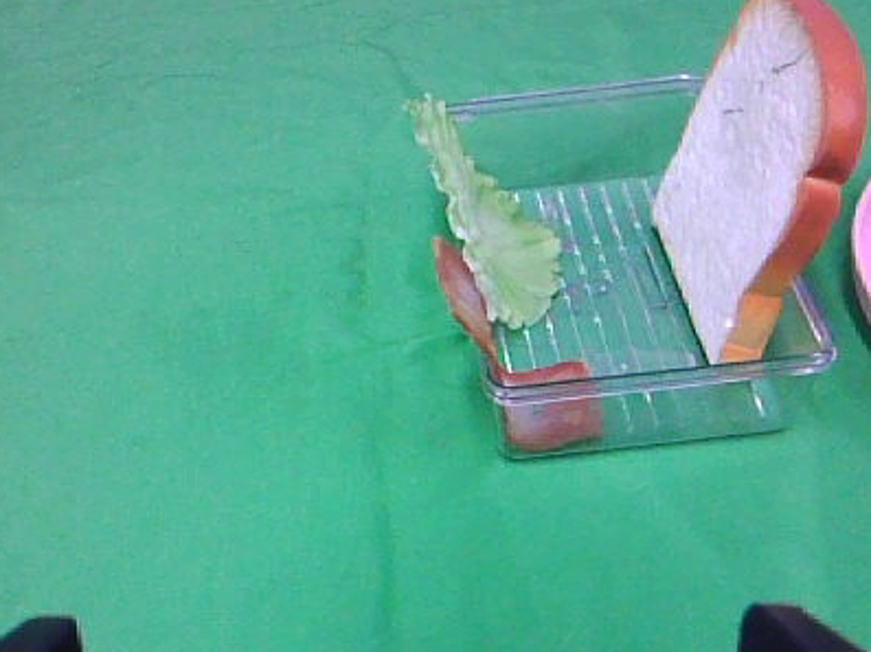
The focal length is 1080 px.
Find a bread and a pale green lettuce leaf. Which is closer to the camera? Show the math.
Bread: pixel (758, 170), depth ≈ 42.7 cm
Pale green lettuce leaf: pixel (510, 251), depth ≈ 51.6 cm
Depths: 42.7 < 51.6
Closer: bread
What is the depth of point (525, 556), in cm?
41.6
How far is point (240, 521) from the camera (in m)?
0.434
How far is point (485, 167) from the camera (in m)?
0.549
